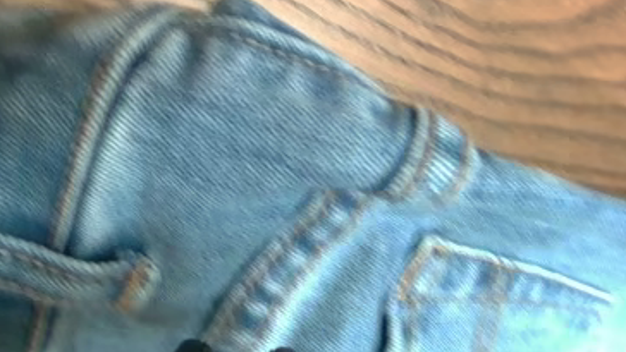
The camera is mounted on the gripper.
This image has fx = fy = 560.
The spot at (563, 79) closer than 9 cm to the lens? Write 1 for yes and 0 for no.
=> 0
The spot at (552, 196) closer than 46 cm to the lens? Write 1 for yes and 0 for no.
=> 1
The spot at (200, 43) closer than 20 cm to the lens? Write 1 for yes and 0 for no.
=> 1
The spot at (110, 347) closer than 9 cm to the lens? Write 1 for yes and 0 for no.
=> 0
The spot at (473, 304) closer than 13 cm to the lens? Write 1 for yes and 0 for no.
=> 0
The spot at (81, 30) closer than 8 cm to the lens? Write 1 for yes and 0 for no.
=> 0
